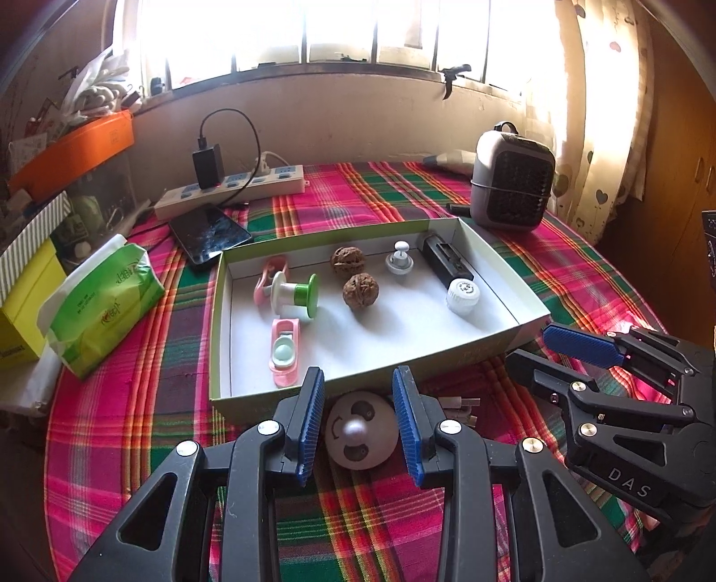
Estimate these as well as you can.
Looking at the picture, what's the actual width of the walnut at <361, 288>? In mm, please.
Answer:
Probably around 28 mm.
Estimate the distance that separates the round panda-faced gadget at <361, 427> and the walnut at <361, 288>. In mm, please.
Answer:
About 107 mm, straight-line.
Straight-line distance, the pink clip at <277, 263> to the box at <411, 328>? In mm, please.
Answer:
About 128 mm.
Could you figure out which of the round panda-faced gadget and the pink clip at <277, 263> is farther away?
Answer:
The pink clip is further away.
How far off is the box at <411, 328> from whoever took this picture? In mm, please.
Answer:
Roughly 211 mm from the viewpoint.
